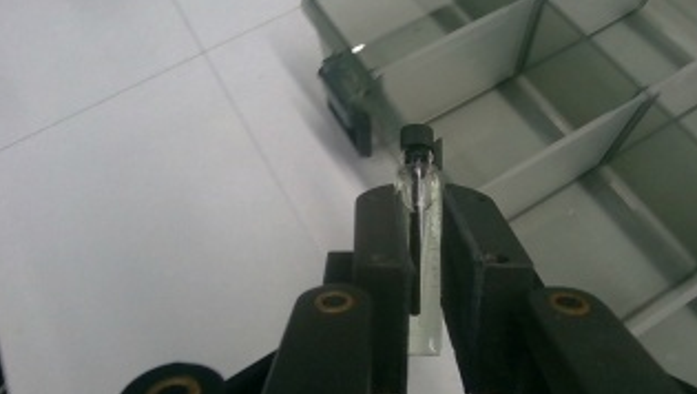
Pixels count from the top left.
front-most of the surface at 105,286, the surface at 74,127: the surface at 105,286
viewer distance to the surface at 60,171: 8 inches
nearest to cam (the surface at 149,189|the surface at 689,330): the surface at 689,330
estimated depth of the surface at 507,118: 7 inches
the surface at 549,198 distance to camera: 6 inches
